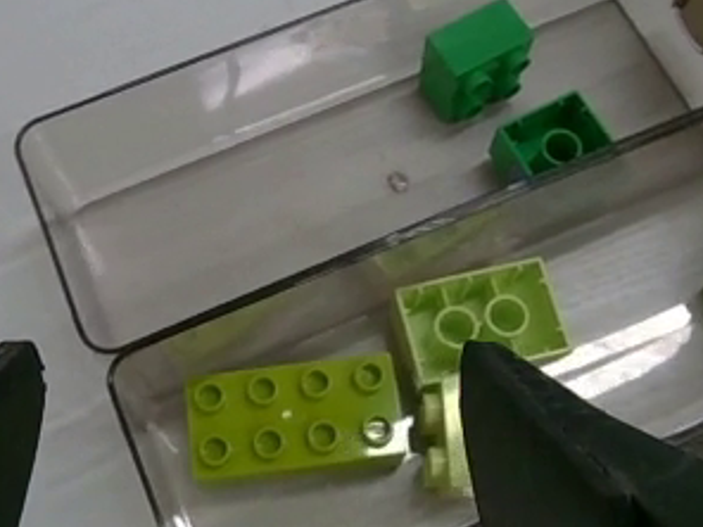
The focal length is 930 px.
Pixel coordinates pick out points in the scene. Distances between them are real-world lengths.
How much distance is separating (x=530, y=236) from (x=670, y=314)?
2.05 inches

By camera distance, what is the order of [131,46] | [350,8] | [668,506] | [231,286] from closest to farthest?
[668,506] → [350,8] → [231,286] → [131,46]

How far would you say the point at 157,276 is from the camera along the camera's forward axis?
31.3 centimetres

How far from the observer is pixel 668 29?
1.098 feet

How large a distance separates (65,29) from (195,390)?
159 millimetres

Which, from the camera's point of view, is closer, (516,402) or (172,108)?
(516,402)

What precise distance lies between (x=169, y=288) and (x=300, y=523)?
0.089m

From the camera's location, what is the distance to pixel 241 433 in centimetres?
27.4

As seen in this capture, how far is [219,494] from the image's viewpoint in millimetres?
288

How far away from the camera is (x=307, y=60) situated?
0.309 meters

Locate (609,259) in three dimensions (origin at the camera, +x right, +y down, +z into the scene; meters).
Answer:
(0.086, -0.001, 0.319)

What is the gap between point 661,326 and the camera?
12.24 inches

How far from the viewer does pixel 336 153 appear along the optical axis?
330 mm

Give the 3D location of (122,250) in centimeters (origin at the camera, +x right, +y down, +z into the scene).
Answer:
(-7.9, -0.5, 31.5)

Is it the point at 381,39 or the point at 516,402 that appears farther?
the point at 381,39

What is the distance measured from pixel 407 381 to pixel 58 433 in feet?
0.372

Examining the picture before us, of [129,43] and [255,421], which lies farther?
[129,43]

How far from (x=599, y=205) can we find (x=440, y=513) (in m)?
0.115

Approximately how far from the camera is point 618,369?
305mm

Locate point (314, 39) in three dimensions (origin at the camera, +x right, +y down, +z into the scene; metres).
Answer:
(-0.012, -0.072, 0.296)

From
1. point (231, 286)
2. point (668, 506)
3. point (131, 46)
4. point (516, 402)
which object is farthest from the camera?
point (131, 46)

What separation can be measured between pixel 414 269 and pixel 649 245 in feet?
0.294

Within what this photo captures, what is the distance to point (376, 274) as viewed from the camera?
0.893ft
